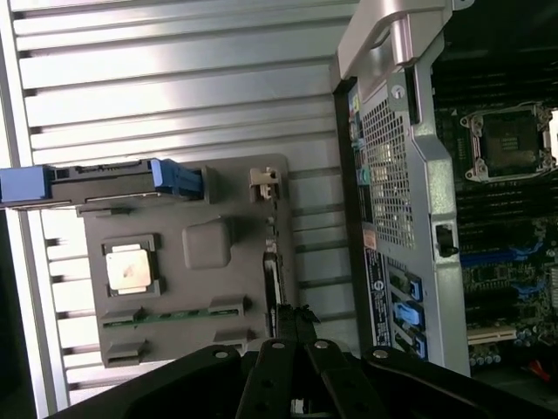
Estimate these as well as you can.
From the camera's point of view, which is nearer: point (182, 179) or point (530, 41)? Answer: Point (182, 179) is in front.
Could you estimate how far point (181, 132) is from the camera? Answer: It's roughly 36.8cm from the lens.
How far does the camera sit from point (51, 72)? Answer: The depth is 36.2cm.
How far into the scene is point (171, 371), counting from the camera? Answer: The depth is 9.0cm.
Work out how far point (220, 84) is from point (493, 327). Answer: ~38.9cm
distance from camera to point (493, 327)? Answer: It's 36.1cm away.
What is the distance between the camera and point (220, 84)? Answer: Close to 36.6cm.
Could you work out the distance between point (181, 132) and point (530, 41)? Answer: Best guess: 36.1cm.
